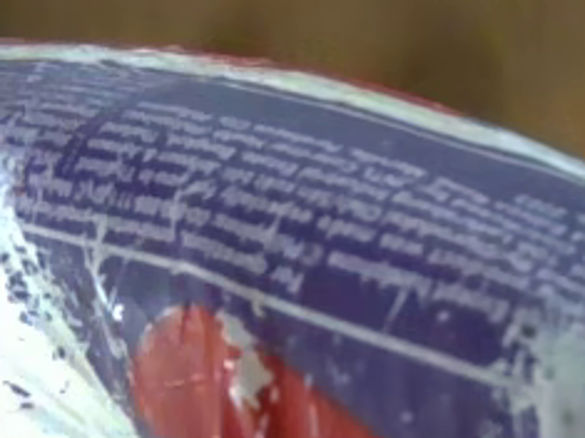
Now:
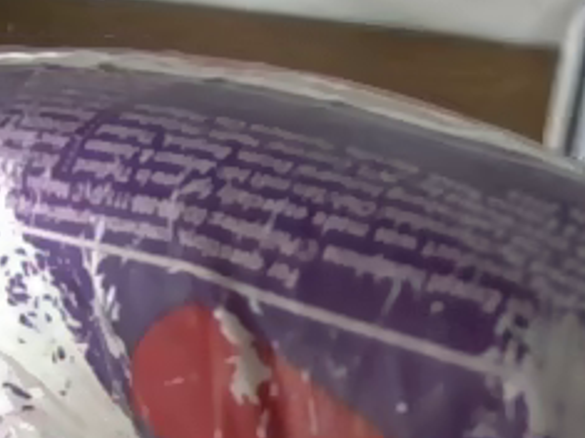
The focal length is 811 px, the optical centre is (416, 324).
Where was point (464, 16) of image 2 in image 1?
out of view
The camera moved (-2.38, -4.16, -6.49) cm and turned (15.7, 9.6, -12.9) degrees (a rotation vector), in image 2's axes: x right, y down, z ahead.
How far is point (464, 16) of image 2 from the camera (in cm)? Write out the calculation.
Match in image 1: out of view, so can't triangulate
Depth by eye: about 46.1 cm
